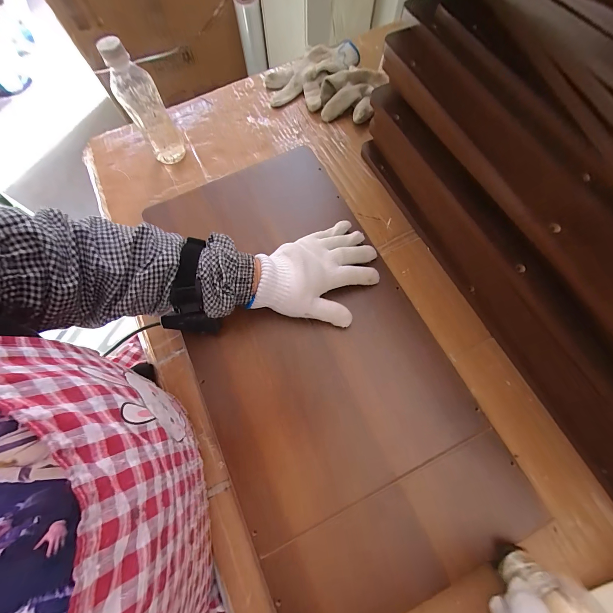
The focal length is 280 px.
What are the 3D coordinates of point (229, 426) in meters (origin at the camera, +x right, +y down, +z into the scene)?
(-0.095, 0.148, 0.346)

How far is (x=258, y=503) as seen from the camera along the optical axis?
313 millimetres

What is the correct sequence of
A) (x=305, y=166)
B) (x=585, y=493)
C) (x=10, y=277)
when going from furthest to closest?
(x=305, y=166) > (x=585, y=493) > (x=10, y=277)

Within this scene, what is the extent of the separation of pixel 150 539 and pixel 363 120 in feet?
1.977

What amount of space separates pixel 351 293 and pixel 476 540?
11.82 inches

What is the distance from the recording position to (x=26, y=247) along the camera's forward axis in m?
0.225

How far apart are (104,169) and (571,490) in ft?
2.683

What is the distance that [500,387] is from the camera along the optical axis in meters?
0.355

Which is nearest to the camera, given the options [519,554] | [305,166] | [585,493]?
[519,554]

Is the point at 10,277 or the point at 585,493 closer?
the point at 10,277

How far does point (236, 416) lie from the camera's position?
1.143ft

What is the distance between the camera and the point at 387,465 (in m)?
0.319

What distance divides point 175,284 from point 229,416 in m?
0.173

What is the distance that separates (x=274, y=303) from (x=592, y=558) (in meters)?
0.430

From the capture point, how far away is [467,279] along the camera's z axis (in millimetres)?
380

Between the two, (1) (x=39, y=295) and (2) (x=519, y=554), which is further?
(2) (x=519, y=554)

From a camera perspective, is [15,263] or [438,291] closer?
[15,263]

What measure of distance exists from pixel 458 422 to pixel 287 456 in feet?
0.672

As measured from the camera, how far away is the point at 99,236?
10.85 inches

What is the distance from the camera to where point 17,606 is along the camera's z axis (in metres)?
0.119

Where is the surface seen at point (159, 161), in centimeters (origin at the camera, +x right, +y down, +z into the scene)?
(-25.5, -25.1, 48.9)

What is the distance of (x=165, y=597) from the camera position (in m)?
0.170

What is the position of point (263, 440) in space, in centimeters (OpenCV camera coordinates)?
(-5.1, 16.0, 33.7)
